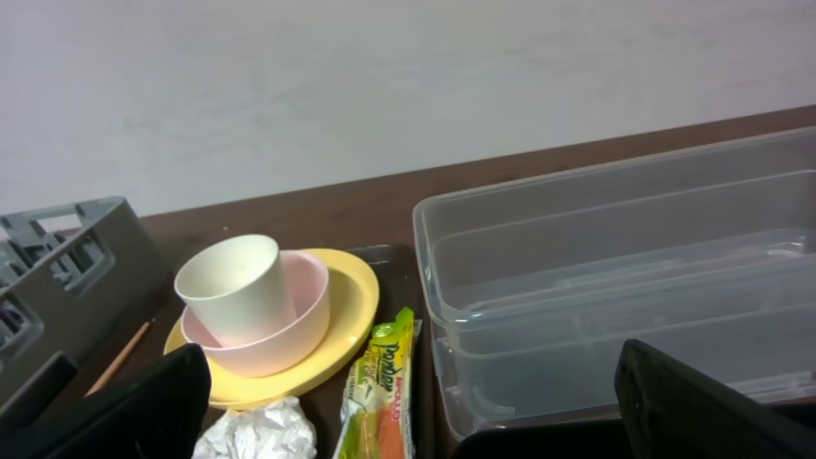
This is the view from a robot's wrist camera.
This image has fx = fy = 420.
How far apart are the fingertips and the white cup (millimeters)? 221 millimeters
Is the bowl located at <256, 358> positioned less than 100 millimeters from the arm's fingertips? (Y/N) N
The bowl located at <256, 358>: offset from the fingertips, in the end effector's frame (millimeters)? left 106 millimeters, down 136 millimeters and forward 156 millimeters
